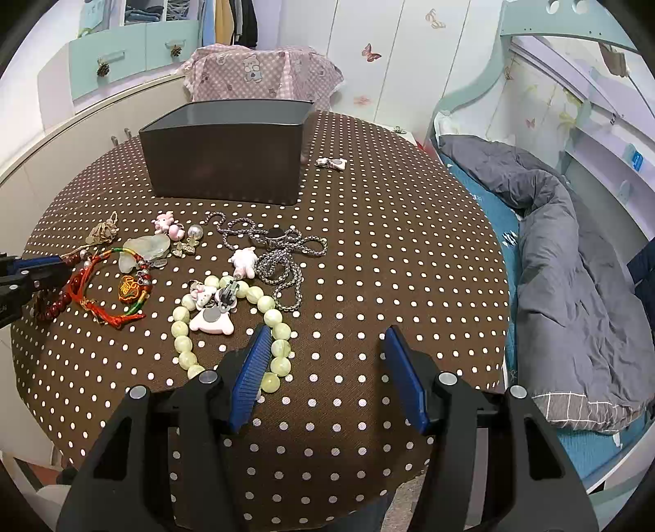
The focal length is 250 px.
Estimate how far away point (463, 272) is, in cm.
17.4
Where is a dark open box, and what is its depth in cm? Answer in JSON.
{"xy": [225, 151], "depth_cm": 16.1}
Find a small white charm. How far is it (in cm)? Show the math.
Pixel: (333, 163)
Opposite edges: (316, 159), (345, 166)
Size in the image = √((345 − 316)² + (166 − 159)²) = 30 px
Real size ≈ 3.1 cm
Depth = focal length × real size ÷ size in the image = 250 × 3.1 ÷ 30 = 25.8 cm
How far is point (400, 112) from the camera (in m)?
1.391
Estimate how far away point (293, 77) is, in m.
0.795
